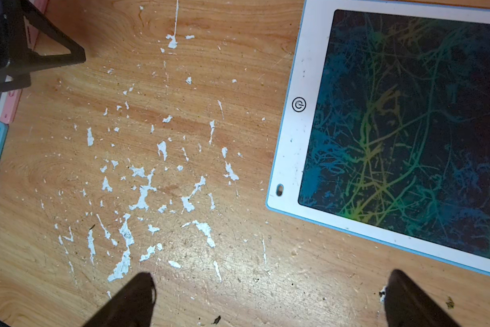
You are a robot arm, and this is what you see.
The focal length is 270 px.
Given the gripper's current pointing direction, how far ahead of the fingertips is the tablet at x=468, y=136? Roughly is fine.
13 centimetres
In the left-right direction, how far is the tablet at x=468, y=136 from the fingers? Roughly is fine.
15 centimetres to the right
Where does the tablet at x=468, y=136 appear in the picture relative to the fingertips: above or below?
above
